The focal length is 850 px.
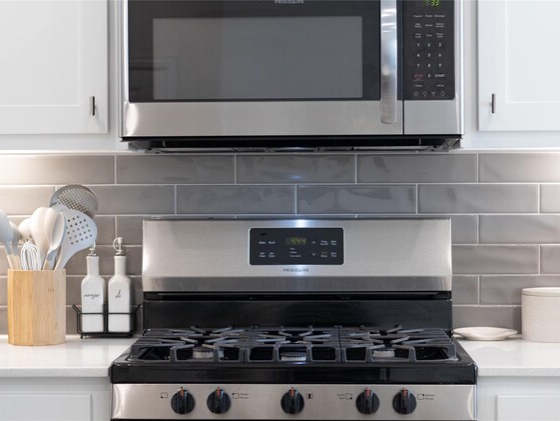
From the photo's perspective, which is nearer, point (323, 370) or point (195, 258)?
point (323, 370)

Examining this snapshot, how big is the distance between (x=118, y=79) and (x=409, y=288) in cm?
95

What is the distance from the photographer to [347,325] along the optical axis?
2341 millimetres

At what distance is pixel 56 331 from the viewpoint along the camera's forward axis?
2.17m

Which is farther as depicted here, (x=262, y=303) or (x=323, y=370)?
(x=262, y=303)

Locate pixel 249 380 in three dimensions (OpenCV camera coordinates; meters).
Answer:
(-0.07, 0.37, 1.84)

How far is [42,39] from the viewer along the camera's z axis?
2.11 metres

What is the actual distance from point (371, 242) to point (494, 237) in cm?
37

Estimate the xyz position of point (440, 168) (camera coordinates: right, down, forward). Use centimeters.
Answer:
(46, -12, 242)

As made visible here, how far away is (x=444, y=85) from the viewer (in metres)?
2.04

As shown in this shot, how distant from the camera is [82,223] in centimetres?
232

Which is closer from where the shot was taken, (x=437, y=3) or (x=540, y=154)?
(x=437, y=3)

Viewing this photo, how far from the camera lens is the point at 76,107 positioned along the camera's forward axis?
6.91ft

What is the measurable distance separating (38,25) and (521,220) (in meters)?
1.41

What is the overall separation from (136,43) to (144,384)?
808 millimetres

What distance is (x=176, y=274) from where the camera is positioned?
92.2 inches

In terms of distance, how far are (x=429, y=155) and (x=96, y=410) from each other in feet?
3.79

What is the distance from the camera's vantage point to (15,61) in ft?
6.93

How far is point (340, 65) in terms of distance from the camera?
2.05 metres

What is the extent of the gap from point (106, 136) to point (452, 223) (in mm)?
996

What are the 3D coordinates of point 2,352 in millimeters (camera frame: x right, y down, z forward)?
(-686, 350, 2106)
